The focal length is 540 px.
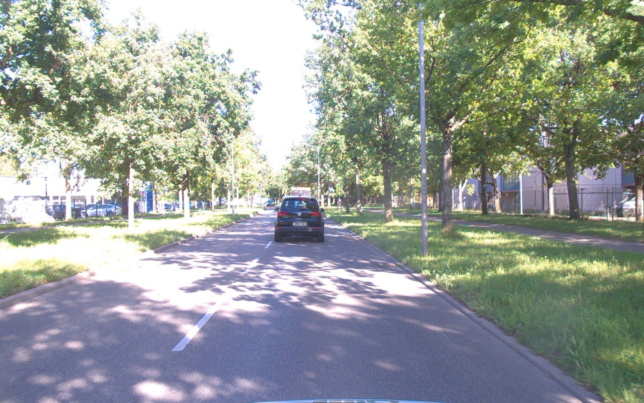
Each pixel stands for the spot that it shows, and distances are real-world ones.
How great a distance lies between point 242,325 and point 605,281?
5.97 m

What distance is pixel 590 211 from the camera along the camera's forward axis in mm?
29218

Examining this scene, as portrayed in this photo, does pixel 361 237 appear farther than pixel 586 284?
Yes

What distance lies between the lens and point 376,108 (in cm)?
2749

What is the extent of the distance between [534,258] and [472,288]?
428cm

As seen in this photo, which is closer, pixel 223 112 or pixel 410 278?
pixel 410 278

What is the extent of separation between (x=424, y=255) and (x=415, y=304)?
18.0 ft

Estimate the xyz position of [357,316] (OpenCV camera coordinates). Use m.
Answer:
(0.41, 1.52, 7.30)

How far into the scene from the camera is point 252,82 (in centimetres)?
3591

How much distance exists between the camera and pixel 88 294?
9606 millimetres

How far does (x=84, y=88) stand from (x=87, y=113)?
0.98 meters

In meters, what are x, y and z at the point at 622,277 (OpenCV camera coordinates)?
(4.85, 1.25, 8.89)

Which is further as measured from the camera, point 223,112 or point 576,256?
point 223,112

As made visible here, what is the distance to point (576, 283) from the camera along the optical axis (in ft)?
28.3

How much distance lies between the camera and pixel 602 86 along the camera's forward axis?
56.9ft

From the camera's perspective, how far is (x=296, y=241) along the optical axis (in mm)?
19933

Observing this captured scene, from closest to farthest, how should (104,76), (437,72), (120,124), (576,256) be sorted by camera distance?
(576,256), (104,76), (437,72), (120,124)

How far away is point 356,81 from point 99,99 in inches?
610

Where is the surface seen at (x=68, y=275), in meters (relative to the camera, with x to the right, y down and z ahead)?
(-5.31, 1.51, 11.09)

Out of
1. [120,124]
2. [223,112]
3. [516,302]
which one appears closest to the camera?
[516,302]

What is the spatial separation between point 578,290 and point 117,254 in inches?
459

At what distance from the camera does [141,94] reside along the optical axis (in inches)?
951

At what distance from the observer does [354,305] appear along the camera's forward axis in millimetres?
8015
